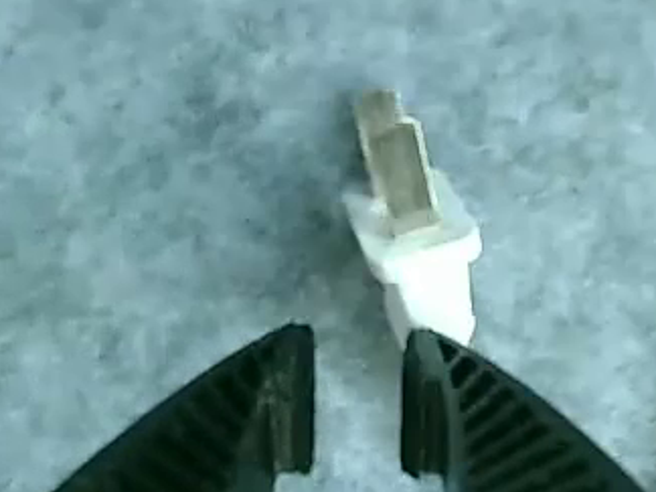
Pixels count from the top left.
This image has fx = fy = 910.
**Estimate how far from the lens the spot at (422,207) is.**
12.6 cm.

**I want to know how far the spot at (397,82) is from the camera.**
12.0 cm.

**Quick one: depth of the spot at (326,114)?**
12.2 cm.

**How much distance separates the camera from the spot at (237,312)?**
13.4 cm.

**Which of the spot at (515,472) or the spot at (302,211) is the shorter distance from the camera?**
The spot at (515,472).

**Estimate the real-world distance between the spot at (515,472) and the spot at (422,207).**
4.1 cm.

